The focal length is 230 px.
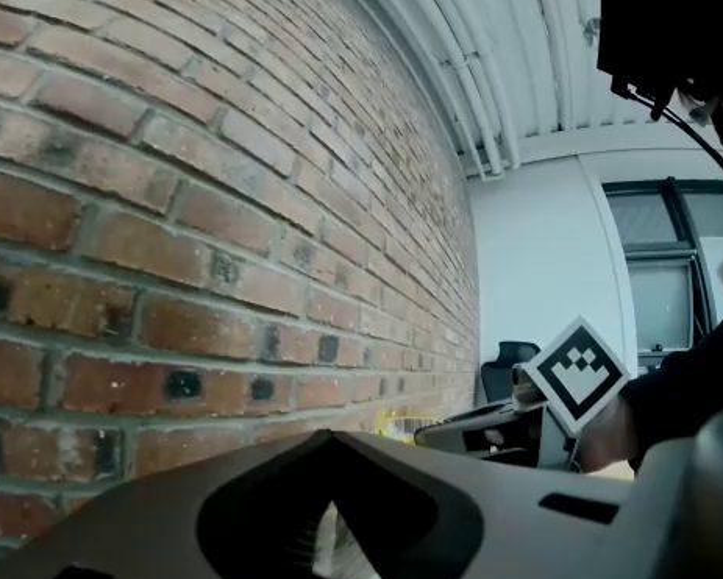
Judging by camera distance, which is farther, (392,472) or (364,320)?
(364,320)

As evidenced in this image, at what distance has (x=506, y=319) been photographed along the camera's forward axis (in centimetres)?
165.0

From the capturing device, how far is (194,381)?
0.168 m

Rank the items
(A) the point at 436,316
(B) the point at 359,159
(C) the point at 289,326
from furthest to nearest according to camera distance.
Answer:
(A) the point at 436,316 → (B) the point at 359,159 → (C) the point at 289,326

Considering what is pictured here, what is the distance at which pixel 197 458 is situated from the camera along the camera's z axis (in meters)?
0.152

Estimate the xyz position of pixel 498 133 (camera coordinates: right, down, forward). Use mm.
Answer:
(1222, -1378, 1801)

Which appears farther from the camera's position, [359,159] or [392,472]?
[359,159]

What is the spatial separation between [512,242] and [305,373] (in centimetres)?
206.2

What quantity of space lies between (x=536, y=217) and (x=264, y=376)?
2.278m

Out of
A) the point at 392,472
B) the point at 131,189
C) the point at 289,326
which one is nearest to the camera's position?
the point at 392,472

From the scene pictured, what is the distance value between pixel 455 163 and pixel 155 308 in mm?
2012

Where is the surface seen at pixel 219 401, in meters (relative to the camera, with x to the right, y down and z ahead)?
(-0.135, 0.107, 0.184)

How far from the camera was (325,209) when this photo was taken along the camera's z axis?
0.352 metres

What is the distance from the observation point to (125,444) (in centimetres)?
10.6

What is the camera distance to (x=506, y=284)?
68.13 inches

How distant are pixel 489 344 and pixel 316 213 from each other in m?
1.750

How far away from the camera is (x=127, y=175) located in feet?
0.445

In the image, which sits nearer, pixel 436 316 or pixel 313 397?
pixel 313 397

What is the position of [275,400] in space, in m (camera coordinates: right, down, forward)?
(-0.097, 0.127, 0.238)

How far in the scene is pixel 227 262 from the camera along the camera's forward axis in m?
0.213

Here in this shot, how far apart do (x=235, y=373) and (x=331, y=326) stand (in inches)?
6.21

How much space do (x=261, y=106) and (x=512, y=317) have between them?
1908 mm

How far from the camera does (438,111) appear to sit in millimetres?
1570
